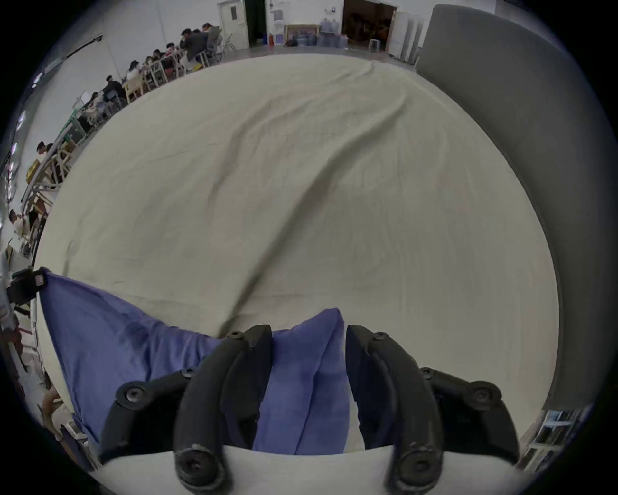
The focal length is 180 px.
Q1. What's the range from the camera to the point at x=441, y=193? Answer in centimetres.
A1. Around 25.8 centimetres.

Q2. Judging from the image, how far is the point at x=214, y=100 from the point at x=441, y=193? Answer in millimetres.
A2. Roughly 473 millimetres.

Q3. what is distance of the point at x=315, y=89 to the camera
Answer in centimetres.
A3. It's 24.9 centimetres away.

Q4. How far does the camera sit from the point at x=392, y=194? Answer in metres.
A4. I'd say 0.262 metres.

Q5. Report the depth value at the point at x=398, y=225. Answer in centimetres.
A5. Around 26.4 centimetres.

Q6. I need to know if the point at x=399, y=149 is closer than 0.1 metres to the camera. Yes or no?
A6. No.

